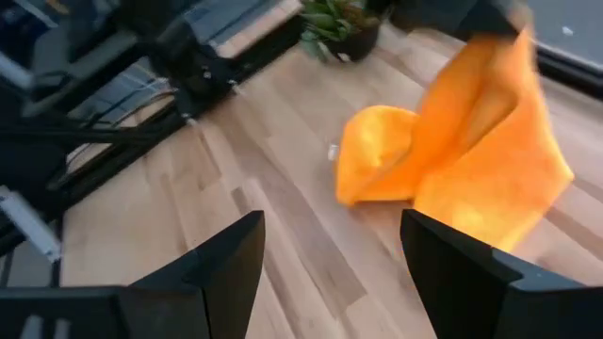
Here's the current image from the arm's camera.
Can you tell me whether the spot at (x=423, y=39) or the spot at (x=269, y=88) is closer to the camera? Answer in a sentence.
Answer:
Out of the spot at (x=423, y=39) and the spot at (x=269, y=88), closest to the camera is the spot at (x=423, y=39).
Can you tell me whether the spot at (x=131, y=263) or the spot at (x=190, y=264) is closer to the camera? Answer in a sentence.
Answer:
Out of the spot at (x=131, y=263) and the spot at (x=190, y=264), closest to the camera is the spot at (x=190, y=264).
Can you tell me whether the spot at (x=386, y=291) or the spot at (x=265, y=171) is closer to the camera? Answer in a sentence.
Answer:
Out of the spot at (x=386, y=291) and the spot at (x=265, y=171), closest to the camera is the spot at (x=386, y=291).
Please tell me the depth of the spot at (x=328, y=190) as seen from the camera. Give it in metres. Answer in a sentence.
Answer:
In this image, the depth of the spot at (x=328, y=190) is roughly 0.394 m.
